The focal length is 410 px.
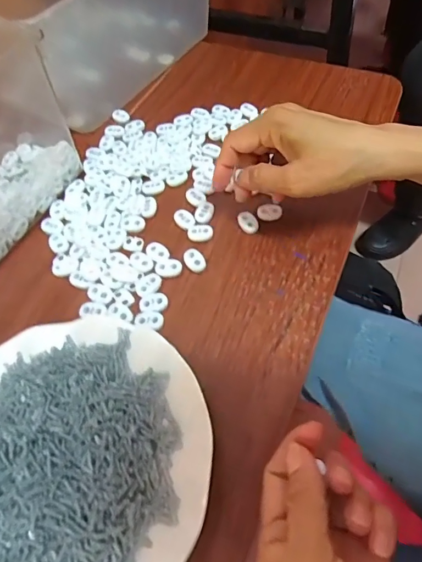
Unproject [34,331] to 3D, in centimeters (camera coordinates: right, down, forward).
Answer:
(-12.9, 3.4, 32.8)

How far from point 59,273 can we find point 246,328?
0.559 ft

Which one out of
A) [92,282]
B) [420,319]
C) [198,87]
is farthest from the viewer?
[420,319]

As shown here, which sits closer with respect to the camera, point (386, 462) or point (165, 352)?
point (165, 352)

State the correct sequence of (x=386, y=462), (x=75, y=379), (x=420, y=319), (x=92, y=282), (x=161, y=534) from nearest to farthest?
(x=161, y=534)
(x=75, y=379)
(x=92, y=282)
(x=386, y=462)
(x=420, y=319)

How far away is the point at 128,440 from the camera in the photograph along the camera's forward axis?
288 millimetres

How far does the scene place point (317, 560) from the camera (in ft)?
0.674

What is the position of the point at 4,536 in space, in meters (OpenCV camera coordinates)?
(-0.117, 0.143, 0.272)

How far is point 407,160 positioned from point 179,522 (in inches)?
10.48

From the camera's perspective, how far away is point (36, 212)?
0.403 meters

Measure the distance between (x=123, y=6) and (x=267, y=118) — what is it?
430 millimetres

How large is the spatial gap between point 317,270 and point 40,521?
24.8cm

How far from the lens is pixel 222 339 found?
1.075ft

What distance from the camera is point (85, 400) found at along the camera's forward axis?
0.300 m

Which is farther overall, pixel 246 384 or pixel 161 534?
pixel 246 384

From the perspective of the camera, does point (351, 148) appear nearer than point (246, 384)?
Yes

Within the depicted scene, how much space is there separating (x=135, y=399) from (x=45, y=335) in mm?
87

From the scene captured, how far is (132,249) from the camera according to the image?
374 millimetres

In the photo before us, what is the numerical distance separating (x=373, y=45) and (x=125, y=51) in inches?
41.43

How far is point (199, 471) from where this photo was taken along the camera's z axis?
267 millimetres

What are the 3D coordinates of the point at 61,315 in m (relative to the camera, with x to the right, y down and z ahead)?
(-0.120, 0.025, 0.354)

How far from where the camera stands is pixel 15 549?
0.267 metres

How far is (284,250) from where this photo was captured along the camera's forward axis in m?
0.354
